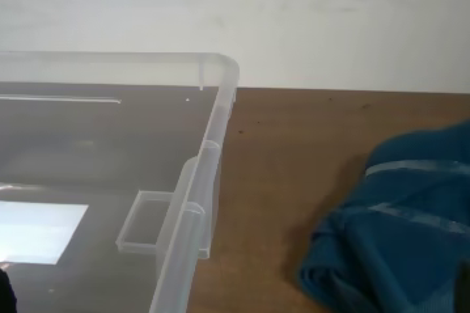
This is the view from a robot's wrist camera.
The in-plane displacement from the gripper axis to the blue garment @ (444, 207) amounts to 15.8 centimeters to the right and 9.5 centimeters down.
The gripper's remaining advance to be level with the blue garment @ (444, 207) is 17.5 centimeters.
